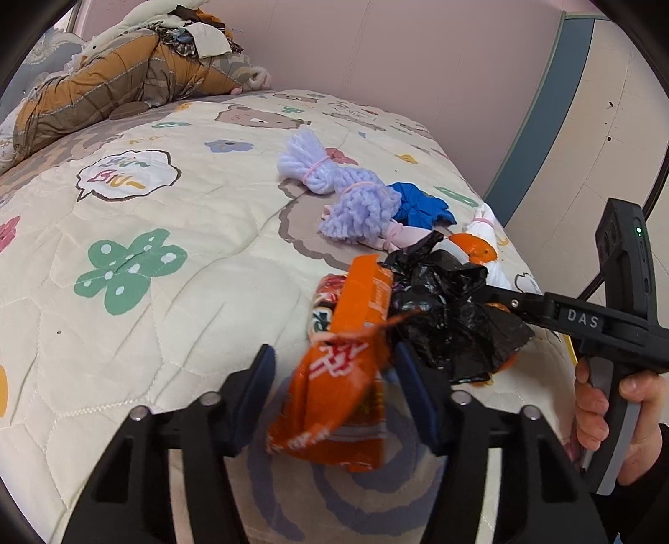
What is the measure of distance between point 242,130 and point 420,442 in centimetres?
53.8

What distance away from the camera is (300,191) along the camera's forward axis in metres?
0.27

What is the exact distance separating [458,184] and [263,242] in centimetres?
47.8

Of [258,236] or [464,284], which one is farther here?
[258,236]

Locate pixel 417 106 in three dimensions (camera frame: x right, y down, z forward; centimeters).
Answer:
(51.5, -111.2, 126.9)

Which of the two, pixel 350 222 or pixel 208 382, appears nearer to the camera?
pixel 208 382

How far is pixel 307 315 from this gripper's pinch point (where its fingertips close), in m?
0.03

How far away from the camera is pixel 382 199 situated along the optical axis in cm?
19.6

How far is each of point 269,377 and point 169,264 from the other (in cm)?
11.4

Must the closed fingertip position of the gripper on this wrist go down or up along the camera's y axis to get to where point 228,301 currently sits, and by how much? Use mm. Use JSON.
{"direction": "up", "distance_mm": 24}

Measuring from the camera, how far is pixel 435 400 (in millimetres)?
73

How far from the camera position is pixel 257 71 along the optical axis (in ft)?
3.51

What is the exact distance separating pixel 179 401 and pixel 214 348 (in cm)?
3.5

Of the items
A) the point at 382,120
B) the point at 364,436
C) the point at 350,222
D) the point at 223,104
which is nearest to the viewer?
the point at 364,436

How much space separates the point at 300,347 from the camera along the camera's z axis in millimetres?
136

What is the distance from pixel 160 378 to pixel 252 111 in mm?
682

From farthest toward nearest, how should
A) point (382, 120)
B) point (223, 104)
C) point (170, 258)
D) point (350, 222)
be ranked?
point (382, 120)
point (223, 104)
point (350, 222)
point (170, 258)

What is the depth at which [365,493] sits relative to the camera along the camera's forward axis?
8.4cm

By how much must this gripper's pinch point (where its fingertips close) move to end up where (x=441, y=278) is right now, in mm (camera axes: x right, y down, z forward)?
(67, -39, 21)

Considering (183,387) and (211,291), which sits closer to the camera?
(183,387)

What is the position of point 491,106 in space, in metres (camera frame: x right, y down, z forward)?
(1.013, -1.153, 1.125)

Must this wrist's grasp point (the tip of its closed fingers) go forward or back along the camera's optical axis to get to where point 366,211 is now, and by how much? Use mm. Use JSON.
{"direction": "forward", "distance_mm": 55}

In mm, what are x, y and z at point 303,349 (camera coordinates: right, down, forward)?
(-17, 35, 135)

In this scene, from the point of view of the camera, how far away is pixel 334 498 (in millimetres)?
80

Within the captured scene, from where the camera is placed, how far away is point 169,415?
0.07m

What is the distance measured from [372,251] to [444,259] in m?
0.08

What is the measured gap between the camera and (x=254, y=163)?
30.2 centimetres
